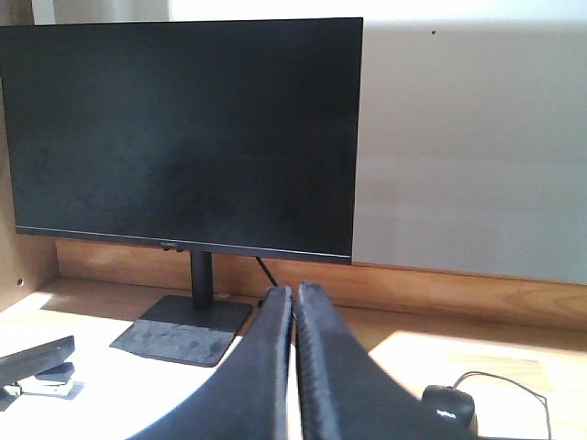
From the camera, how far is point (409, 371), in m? About 0.652 metres.
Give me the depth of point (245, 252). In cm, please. About 65.2 centimetres.
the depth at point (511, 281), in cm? About 76.6 centimetres.
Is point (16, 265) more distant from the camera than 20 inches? Yep.
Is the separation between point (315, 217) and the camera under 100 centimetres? Yep.
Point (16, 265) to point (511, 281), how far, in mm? About 871 millimetres.
